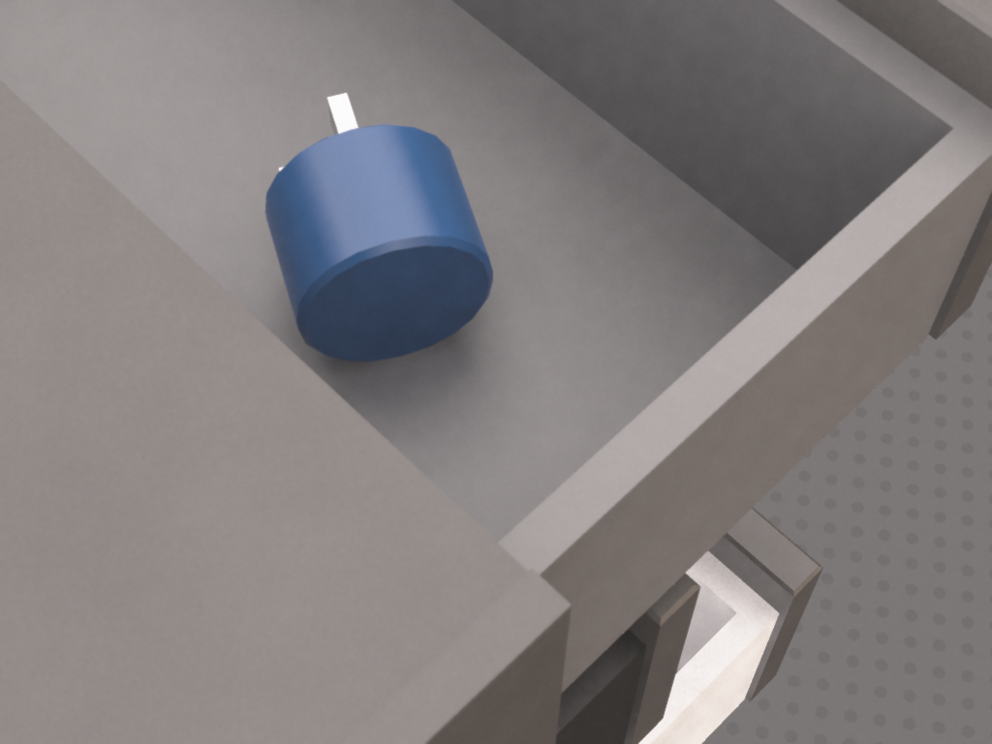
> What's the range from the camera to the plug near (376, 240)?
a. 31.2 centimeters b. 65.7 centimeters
a
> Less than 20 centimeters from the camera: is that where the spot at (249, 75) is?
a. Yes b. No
b
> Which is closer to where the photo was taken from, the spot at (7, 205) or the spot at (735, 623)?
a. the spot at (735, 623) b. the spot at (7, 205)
b
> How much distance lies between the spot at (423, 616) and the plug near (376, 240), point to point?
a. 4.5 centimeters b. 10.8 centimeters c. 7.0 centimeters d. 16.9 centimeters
b
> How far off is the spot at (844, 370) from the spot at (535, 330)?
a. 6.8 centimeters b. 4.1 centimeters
a
